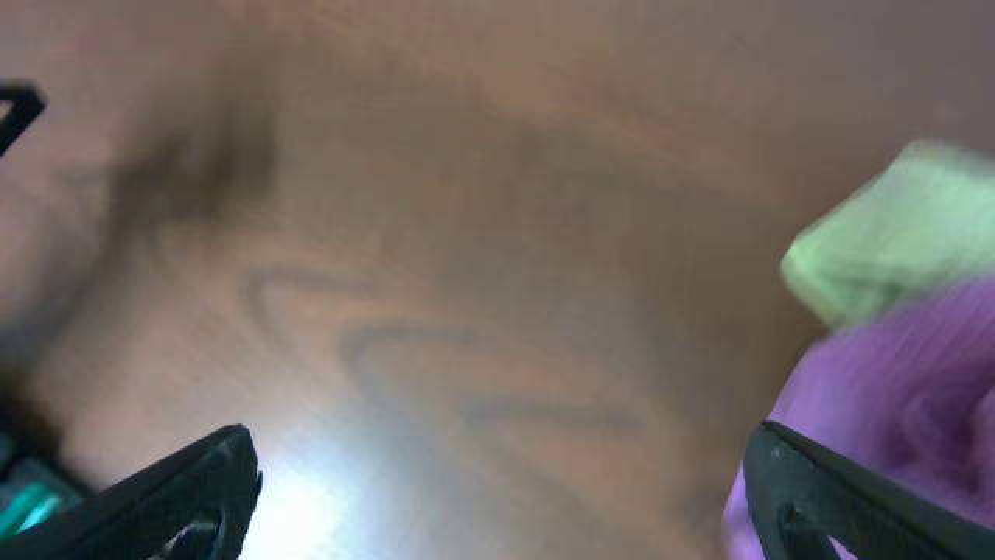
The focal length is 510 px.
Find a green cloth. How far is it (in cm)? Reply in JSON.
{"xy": [904, 240], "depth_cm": 27.5}
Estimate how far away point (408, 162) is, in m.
0.400
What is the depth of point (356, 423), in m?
0.328
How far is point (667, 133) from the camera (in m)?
0.387
